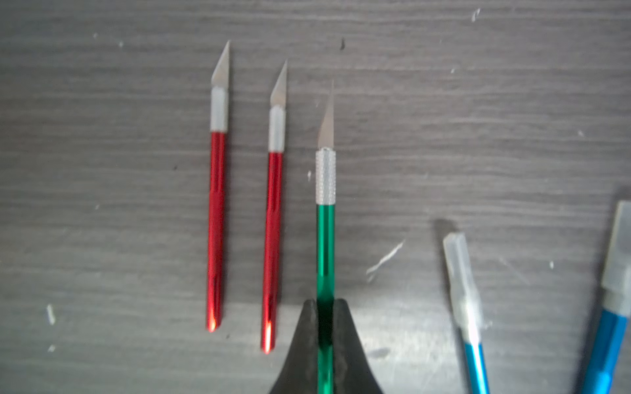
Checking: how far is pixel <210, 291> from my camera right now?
111 millimetres

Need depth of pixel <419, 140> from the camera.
111 millimetres

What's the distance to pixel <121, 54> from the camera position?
115 millimetres

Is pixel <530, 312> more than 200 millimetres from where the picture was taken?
no

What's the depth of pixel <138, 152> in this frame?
115 millimetres

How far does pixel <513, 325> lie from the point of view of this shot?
111 millimetres

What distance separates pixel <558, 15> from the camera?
108 millimetres

